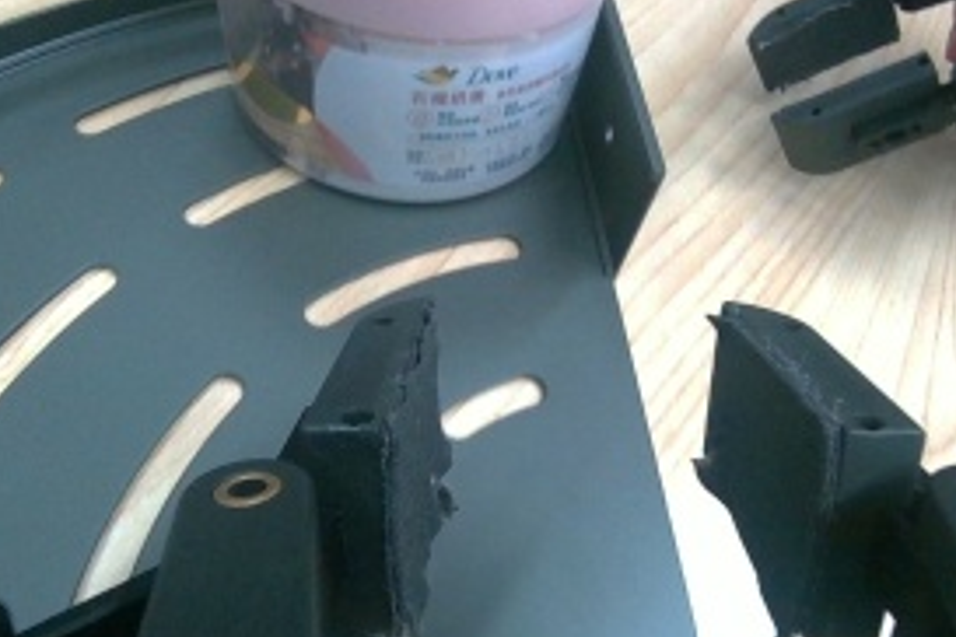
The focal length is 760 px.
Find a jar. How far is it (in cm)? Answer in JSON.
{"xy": [407, 22], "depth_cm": 14.7}
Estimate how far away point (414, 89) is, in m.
0.161
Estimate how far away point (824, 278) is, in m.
0.211
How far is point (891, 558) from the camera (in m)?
0.078
